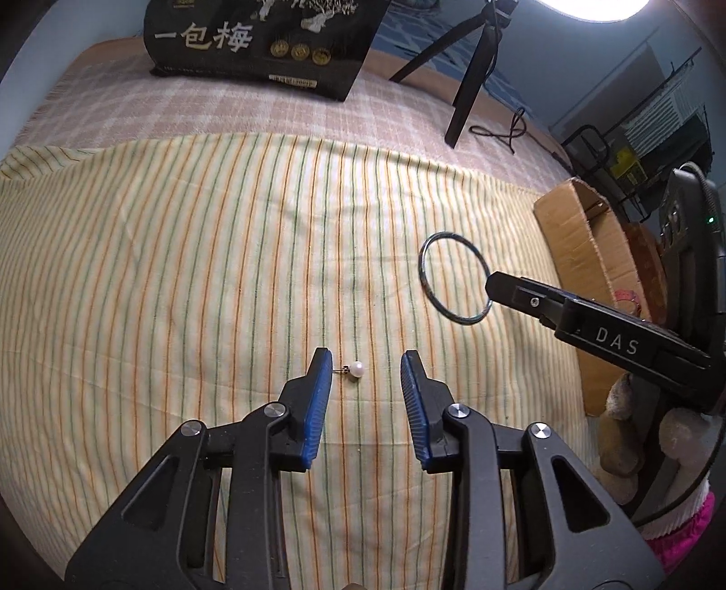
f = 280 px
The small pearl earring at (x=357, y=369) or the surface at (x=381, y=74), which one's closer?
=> It looks like the small pearl earring at (x=357, y=369) is nearer.
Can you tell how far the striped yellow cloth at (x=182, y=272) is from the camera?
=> It's about 5.0 inches away.
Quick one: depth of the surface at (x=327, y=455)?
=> 4.9 inches from the camera.
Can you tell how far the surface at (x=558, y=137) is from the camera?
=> The depth is 62.0 inches.
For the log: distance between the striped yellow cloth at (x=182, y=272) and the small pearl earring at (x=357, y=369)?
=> approx 4.3 inches
